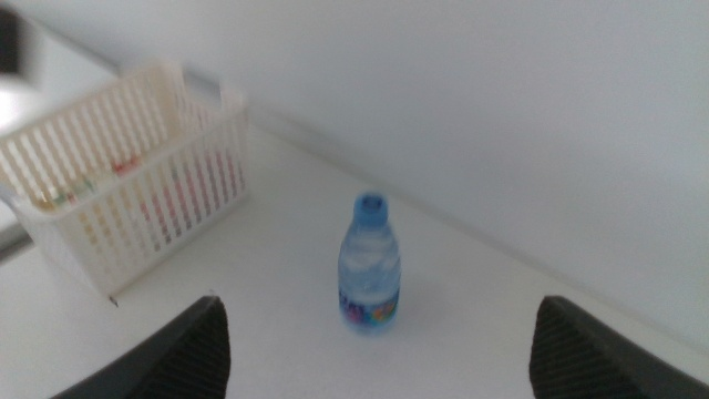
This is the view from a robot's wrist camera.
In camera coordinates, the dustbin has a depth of 522 mm.
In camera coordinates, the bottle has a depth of 472 mm.
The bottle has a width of 61 mm.
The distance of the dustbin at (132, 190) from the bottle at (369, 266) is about 260 mm.
